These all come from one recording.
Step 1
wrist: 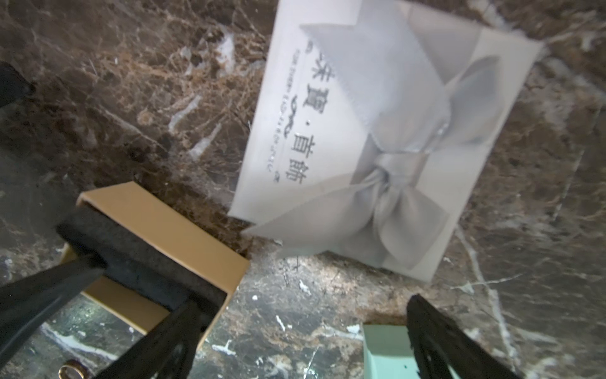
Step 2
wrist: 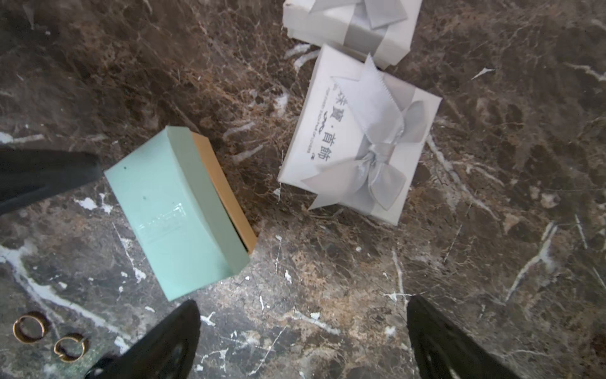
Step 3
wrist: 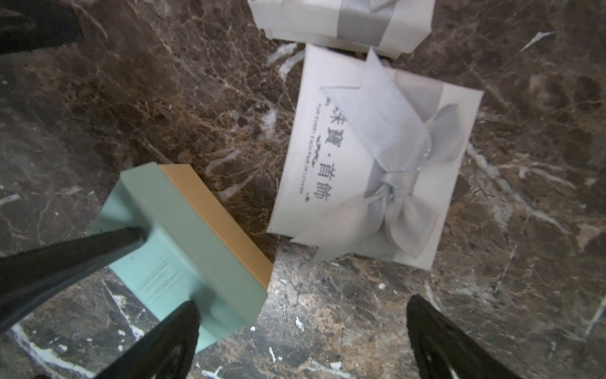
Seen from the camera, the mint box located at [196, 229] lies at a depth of 9.8 centimetres.
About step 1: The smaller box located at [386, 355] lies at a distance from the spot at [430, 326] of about 3.8 centimetres.
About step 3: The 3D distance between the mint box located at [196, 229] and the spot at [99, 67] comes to 10.8 centimetres.
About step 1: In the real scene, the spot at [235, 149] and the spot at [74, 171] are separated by 9.6 centimetres, point to point.
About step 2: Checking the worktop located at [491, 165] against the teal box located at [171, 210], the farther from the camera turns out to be the worktop.
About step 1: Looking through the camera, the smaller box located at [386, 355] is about 10.3 centimetres away.
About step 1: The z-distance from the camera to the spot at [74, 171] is 12.0 centimetres.
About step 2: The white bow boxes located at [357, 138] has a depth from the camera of 11.5 centimetres.
